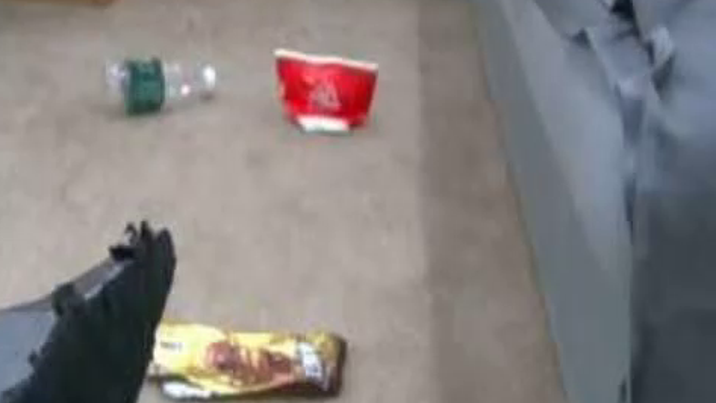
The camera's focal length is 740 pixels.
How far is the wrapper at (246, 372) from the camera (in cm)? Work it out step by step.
Physical size ≈ 6.1 cm
Edge pixels: (245, 397), (249, 332)
Apparent size = √((249 - 245)² + (397 - 332)²) = 65 px
Depth = focal length · physical size / apparent size = 740 · 6.1 / 65 = 69.4 cm
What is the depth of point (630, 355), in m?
0.468
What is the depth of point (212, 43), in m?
1.446
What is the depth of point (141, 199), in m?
0.976
